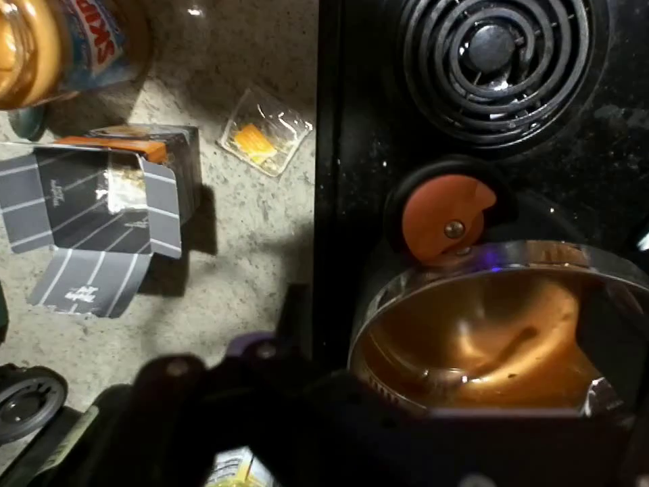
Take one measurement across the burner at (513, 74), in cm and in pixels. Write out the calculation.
True size: about 14.4 cm
Edges: (404, 74), (581, 74)
Apparent size = 581 - 404 = 177 px
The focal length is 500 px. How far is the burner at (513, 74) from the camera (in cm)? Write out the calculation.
Distance from the camera = focal length * true size / apparent size = 500 * 14.4 / 177 = 40.7 cm
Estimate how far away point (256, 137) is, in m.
0.492
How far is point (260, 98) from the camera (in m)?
0.479
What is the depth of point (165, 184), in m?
0.380
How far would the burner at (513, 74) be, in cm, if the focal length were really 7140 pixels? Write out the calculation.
Distance from the camera = focal length * true size / apparent size = 7140 * 14.4 / 177 = 580.9 cm
